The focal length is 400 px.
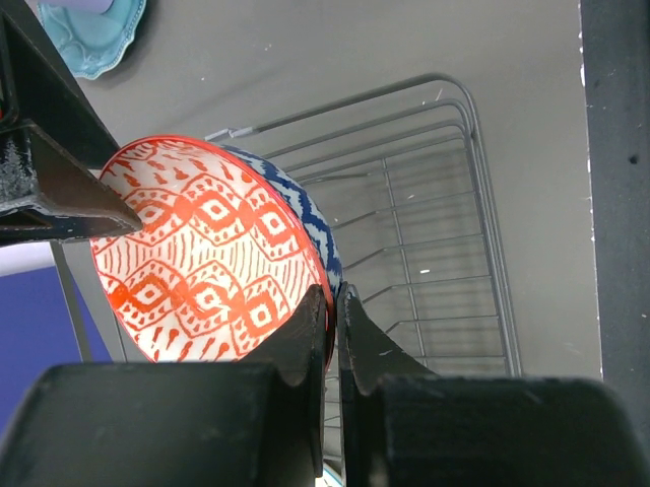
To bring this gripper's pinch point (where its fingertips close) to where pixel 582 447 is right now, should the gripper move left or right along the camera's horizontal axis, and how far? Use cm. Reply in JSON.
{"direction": "right", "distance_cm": 1.8}

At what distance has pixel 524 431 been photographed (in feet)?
0.099

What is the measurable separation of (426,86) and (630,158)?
0.478 feet

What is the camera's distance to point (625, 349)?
272mm

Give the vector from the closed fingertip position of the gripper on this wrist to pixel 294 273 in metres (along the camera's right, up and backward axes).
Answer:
(-0.017, 0.006, -0.025)

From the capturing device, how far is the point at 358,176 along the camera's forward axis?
0.337m

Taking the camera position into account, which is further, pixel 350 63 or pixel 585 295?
pixel 350 63

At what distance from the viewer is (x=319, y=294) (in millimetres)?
130

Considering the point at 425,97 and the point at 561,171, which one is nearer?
the point at 561,171

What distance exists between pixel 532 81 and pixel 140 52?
0.404m

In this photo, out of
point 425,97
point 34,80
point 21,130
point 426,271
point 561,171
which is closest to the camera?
point 21,130

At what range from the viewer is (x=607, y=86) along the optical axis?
252mm

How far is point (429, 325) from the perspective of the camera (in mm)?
330

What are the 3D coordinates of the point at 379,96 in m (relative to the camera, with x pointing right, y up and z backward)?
(0.039, 0.118, -0.317)

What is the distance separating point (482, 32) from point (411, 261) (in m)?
0.175

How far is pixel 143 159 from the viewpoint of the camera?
0.149 meters

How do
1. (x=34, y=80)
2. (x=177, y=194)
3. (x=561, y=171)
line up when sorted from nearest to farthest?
1. (x=34, y=80)
2. (x=177, y=194)
3. (x=561, y=171)

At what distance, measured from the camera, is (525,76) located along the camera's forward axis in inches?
10.46

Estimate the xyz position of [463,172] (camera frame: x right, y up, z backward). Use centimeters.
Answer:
(10.0, 5.3, -29.6)

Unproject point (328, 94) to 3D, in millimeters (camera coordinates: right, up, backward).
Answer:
(-1, 128, -339)

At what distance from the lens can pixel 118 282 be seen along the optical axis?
0.592 feet

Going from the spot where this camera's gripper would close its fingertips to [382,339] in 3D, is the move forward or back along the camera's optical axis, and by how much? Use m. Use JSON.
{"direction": "back", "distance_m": 0.056}

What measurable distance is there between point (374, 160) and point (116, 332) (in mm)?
457

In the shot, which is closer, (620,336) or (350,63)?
(620,336)

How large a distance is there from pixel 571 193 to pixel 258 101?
27.4 cm

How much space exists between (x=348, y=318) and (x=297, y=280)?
2.70 inches

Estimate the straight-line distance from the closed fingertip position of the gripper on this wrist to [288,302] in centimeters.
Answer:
3.8
